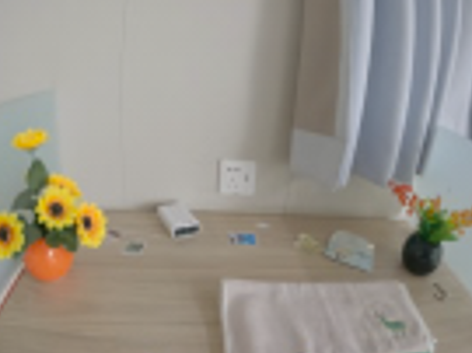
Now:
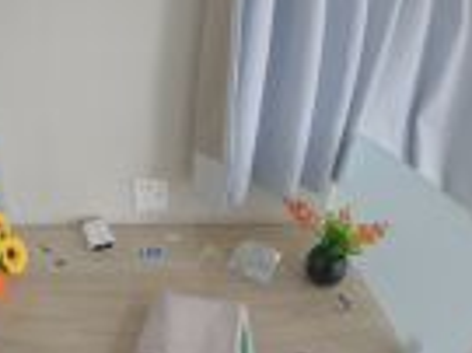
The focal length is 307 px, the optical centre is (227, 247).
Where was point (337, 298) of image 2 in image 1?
[434, 287]
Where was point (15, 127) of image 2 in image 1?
[85, 93]
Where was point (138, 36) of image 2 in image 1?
[234, 8]
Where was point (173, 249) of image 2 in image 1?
[265, 236]
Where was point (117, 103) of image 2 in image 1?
[209, 74]
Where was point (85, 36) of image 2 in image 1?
[176, 1]
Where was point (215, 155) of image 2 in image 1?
[324, 131]
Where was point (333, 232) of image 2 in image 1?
[432, 218]
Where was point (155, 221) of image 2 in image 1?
[238, 209]
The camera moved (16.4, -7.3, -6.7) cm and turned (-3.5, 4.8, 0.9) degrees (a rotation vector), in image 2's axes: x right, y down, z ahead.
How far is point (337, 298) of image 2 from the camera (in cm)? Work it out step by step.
Match in image 1: (434, 287)
Lens distortion: too large to triangulate
Depth by eye ≈ 69.0 cm
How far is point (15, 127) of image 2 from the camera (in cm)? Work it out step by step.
Match in image 1: (85, 93)
Lens distortion: too large to triangulate
Depth by eye ≈ 59.2 cm
